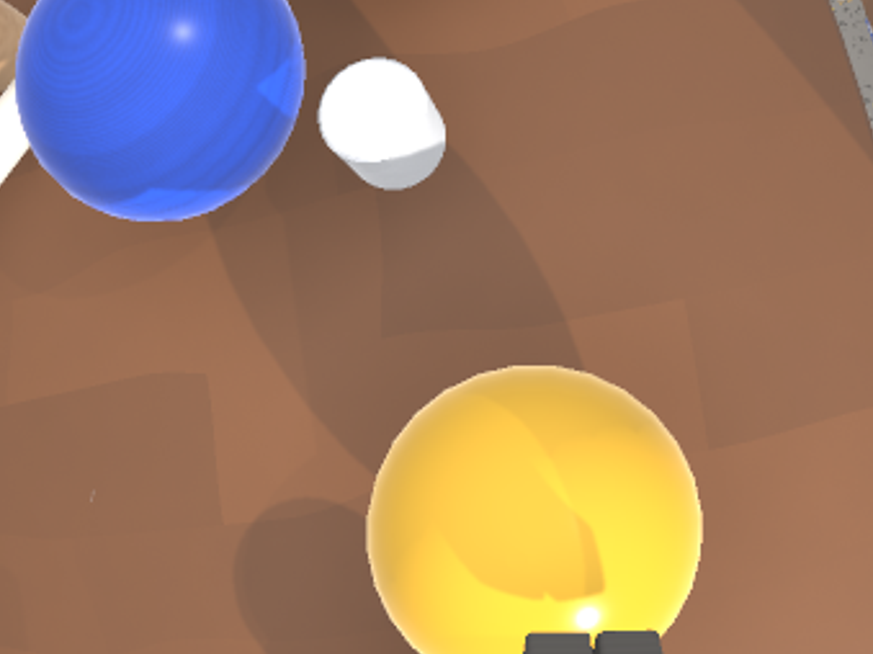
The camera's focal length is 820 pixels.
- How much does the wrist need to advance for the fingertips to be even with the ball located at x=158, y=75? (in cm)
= 7.3
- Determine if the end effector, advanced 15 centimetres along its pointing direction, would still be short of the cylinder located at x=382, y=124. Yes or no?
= No
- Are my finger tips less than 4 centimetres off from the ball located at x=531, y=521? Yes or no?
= Yes
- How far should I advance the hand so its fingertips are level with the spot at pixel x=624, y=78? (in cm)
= 11.8
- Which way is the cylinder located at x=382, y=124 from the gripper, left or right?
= left
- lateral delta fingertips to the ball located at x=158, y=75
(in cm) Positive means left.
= +7.6
